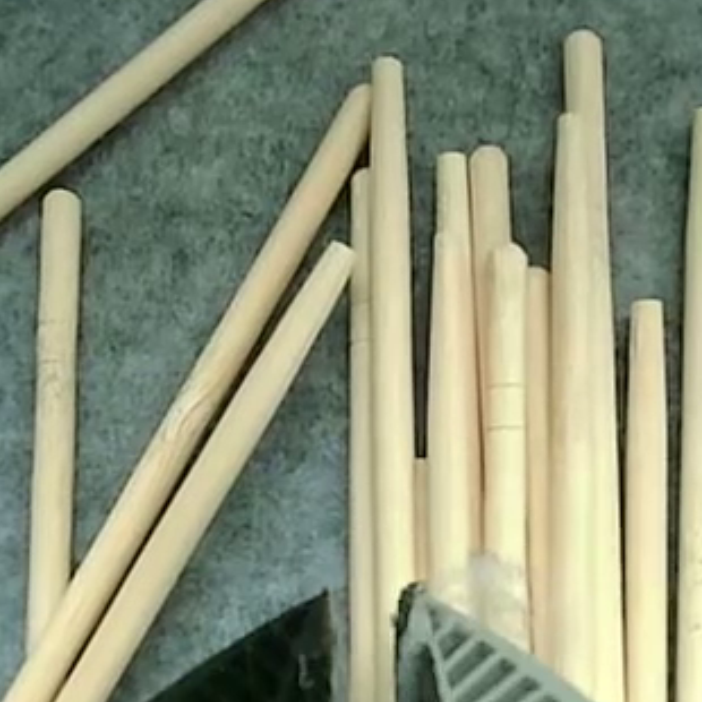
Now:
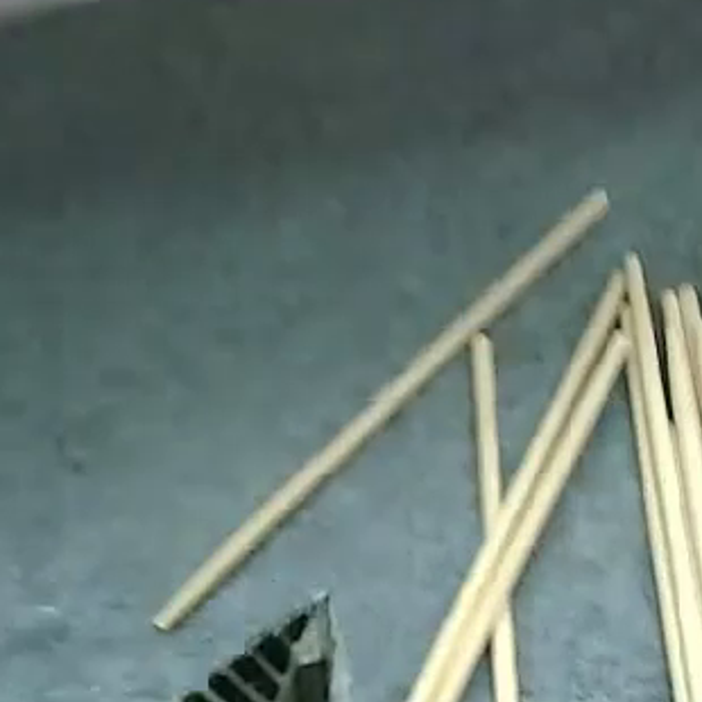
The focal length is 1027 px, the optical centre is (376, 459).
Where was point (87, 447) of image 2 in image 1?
out of view
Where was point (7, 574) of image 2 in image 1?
out of view
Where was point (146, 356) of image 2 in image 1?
out of view
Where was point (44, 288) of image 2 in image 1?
out of view
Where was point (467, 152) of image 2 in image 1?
out of view
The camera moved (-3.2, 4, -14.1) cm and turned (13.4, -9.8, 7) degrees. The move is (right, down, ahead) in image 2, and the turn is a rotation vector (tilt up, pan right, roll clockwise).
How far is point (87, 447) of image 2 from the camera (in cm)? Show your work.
Same point in image 1: out of view, so can't triangulate
Depth ≈ 30.6 cm
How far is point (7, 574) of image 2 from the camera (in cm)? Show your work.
Same point in image 1: out of view, so can't triangulate
Depth ≈ 29.8 cm
